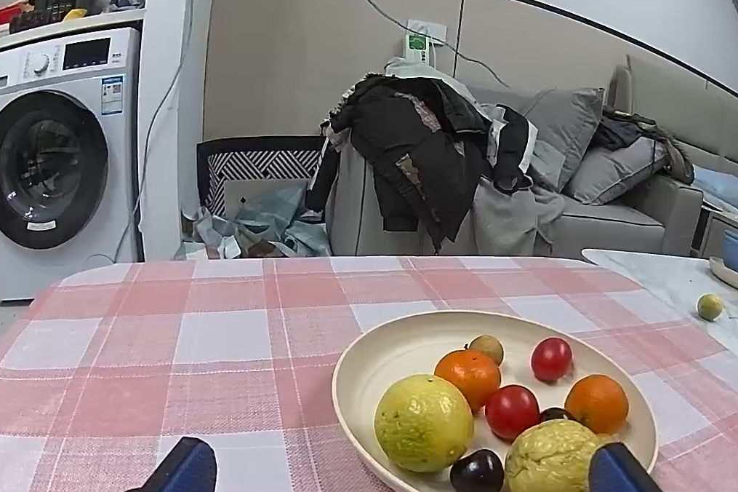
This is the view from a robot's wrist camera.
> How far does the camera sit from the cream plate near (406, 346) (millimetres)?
312 mm
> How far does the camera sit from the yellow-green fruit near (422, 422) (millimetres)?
198 mm
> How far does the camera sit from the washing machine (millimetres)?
853 mm
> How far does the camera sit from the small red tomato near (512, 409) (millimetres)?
237 mm
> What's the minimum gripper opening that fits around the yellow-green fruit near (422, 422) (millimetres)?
46 mm
